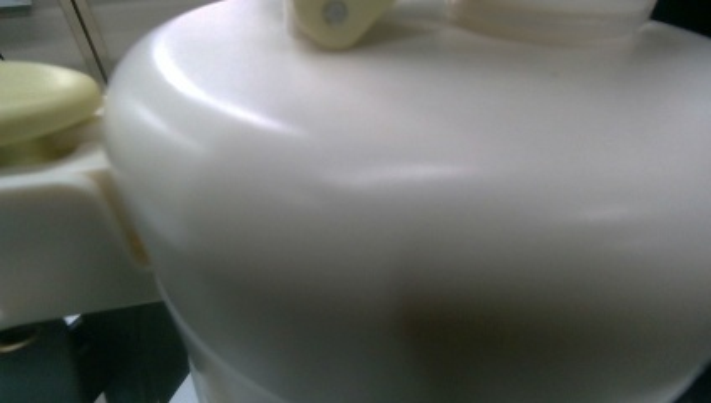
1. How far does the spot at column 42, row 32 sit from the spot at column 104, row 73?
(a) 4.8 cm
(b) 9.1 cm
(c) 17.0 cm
c
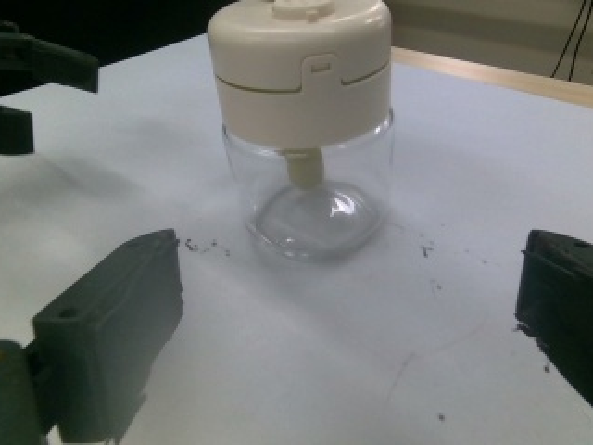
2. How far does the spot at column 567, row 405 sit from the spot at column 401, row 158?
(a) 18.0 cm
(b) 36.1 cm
a
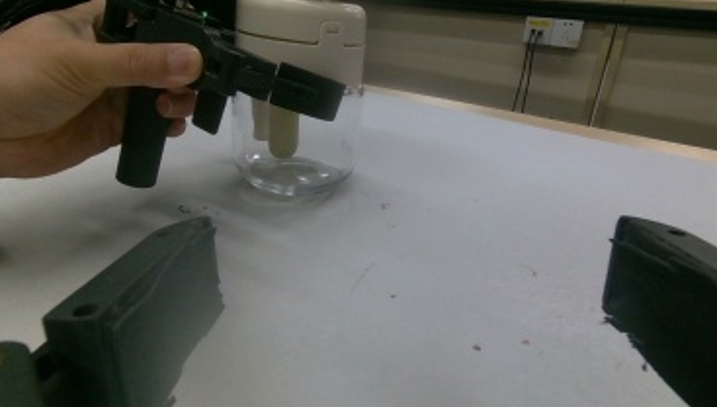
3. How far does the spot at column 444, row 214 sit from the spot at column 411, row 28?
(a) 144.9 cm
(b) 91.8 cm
a
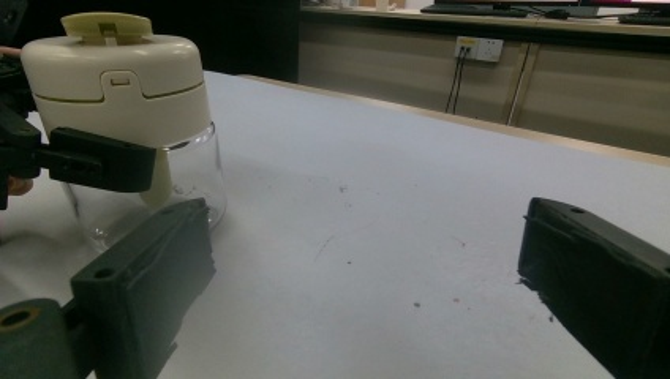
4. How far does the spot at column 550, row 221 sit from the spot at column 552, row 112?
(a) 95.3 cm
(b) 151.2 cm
b
